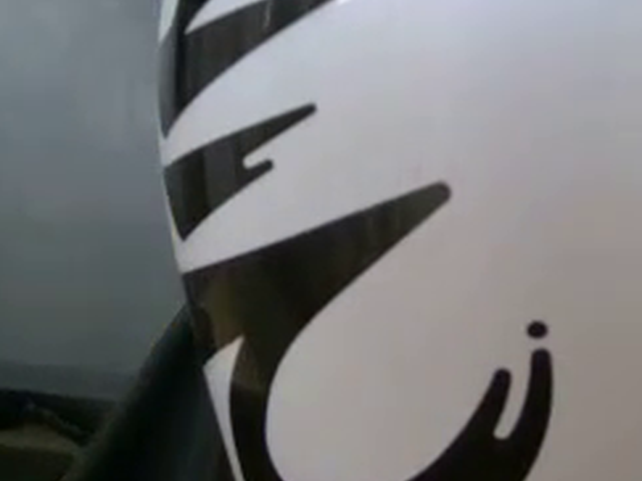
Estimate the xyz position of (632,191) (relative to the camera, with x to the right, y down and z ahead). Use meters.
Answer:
(0.022, -0.003, 0.059)

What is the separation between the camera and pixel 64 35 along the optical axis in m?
0.527

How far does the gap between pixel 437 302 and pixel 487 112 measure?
0.015 meters

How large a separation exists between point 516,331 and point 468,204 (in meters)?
0.010

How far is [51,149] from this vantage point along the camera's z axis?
1.746ft

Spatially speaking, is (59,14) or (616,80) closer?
(616,80)

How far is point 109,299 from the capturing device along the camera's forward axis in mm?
513

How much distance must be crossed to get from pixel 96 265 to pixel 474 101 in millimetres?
477

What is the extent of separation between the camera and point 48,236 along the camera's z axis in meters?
0.526

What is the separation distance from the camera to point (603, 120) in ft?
0.193

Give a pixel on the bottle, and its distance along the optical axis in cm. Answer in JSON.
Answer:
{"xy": [524, 268], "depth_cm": 6.2}

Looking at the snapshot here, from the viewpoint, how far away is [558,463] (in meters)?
0.066

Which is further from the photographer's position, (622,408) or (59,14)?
(59,14)

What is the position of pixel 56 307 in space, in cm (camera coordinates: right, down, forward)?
(-14.9, 3.9, 52.0)

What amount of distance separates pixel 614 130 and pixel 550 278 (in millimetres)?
11

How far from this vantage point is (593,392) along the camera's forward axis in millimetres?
64

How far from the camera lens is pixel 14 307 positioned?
526 millimetres
